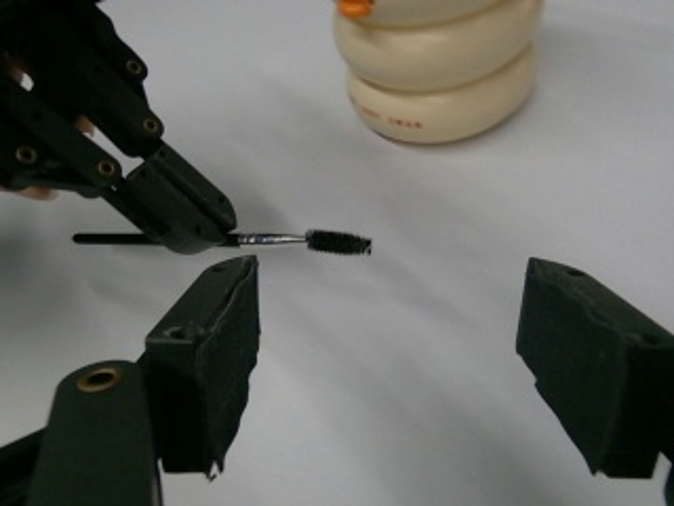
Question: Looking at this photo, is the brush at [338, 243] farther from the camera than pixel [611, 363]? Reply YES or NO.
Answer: YES

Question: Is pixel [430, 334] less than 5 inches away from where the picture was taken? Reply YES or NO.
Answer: NO

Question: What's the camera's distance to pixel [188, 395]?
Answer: Roughly 2.7 inches

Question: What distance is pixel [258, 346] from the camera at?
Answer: Roughly 3.7 inches

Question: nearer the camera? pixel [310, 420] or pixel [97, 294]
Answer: Pixel [310, 420]

